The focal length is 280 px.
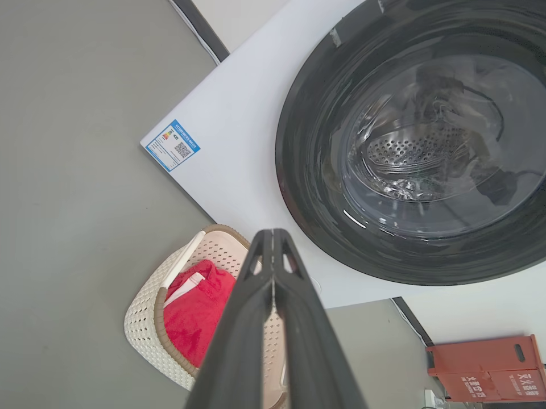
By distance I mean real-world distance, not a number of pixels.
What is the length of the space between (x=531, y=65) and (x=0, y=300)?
2.562 ft

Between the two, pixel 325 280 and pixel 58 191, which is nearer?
pixel 58 191

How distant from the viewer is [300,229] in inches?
24.31

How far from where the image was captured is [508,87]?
389 mm

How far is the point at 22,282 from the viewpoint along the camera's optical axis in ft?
1.276

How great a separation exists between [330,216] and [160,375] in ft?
1.417

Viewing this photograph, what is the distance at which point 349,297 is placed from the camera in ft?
2.309

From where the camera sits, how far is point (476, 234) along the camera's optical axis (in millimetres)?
512

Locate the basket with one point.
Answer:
[149,309]

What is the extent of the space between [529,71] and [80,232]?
729 millimetres

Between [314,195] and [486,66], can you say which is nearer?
[486,66]

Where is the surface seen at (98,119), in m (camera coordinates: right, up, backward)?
(-0.373, 0.183, -0.600)

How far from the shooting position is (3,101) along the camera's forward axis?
18.46 inches

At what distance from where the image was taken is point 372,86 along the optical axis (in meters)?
0.418

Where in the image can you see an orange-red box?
[488, 369]

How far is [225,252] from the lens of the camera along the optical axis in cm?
56.4

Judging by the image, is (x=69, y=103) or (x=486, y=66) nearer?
(x=486, y=66)

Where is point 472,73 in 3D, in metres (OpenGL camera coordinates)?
(0.287, 0.190, -0.397)

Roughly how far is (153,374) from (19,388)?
19.3cm
